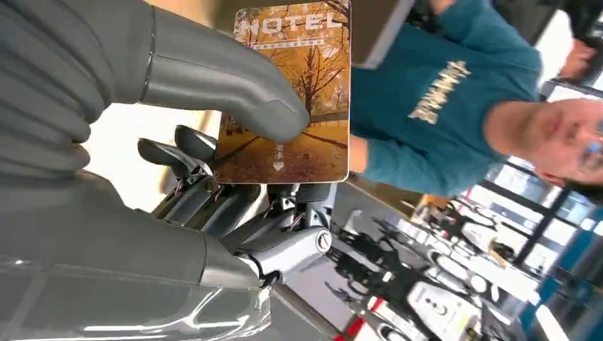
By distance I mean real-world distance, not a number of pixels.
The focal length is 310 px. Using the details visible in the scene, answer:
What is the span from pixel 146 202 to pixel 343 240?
2.043 metres

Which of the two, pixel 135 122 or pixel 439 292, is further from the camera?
pixel 439 292

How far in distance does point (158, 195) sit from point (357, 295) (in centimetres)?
193.6

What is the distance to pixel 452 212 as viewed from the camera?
149.36 inches

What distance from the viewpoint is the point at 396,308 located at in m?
1.934

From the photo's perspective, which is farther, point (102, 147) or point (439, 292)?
point (439, 292)

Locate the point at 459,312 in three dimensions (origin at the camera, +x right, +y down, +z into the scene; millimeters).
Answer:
(895, 794, 1732)

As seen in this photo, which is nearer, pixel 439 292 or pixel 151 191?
pixel 151 191

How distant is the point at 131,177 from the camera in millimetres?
377

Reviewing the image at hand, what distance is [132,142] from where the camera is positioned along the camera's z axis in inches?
14.02

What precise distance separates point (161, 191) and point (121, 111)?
0.130 meters

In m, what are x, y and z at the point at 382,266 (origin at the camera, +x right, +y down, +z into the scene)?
(0.543, 0.629, 2.064)

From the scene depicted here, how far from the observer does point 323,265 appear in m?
3.364

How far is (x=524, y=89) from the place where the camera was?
0.698 m

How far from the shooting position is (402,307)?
188.2 centimetres

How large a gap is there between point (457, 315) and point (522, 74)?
59.28 inches

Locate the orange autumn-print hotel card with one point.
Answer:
[295,93]

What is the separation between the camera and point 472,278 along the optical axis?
6.194ft
